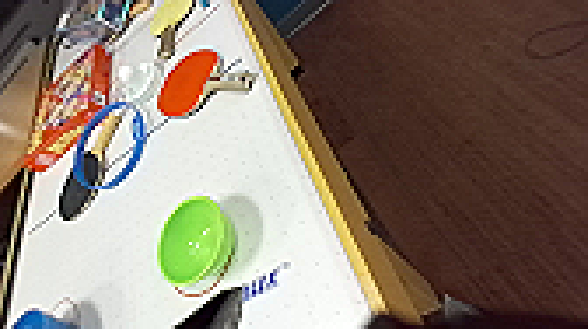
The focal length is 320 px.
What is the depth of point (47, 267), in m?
0.638
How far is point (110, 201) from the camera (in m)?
0.608
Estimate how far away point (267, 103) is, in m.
0.480
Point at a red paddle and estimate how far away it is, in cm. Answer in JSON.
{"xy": [197, 78], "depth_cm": 60.1}
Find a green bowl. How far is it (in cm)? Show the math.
Location: (197, 243)
Edges: (179, 213), (208, 272)
Apparent size = √((208 − 179)² + (272 − 213)²) = 66 px
Physical size ≈ 8.7 cm
Depth = focal length × physical size ÷ apparent size = 320 × 8.7 ÷ 66 = 42.2 cm
